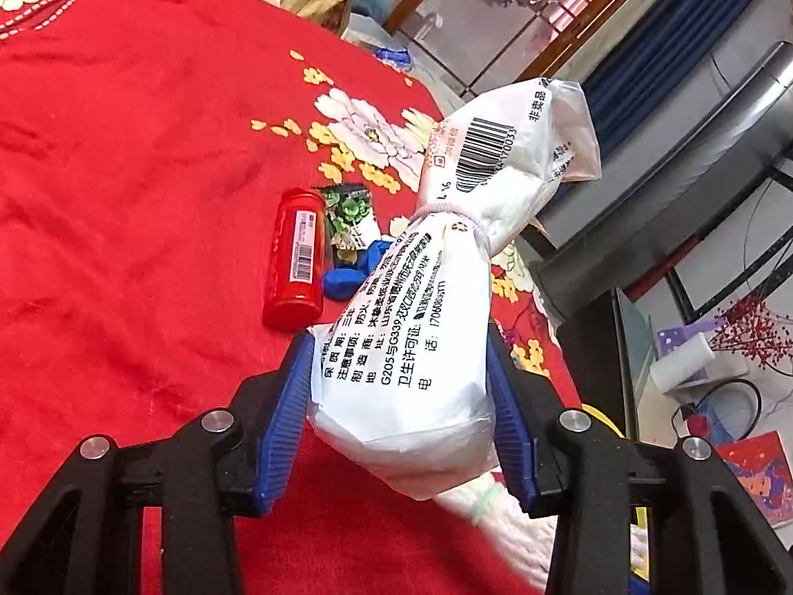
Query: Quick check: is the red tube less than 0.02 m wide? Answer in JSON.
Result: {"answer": false}
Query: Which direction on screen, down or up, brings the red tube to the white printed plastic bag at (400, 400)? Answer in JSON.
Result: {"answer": "down"}
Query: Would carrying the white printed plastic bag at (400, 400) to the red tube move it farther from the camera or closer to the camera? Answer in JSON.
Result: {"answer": "farther"}
